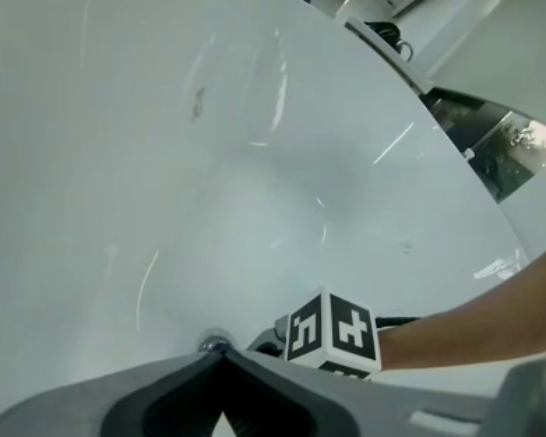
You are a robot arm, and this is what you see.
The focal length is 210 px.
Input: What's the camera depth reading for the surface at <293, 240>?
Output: 548 mm.
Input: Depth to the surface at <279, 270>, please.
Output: 468 mm.
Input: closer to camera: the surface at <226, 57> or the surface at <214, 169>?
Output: The surface at <226, 57>.
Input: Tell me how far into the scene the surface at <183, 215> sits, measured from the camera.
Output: 384 mm.
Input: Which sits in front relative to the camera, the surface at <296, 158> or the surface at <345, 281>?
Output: The surface at <345, 281>.
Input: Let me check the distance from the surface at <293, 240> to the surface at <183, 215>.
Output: 287 mm.
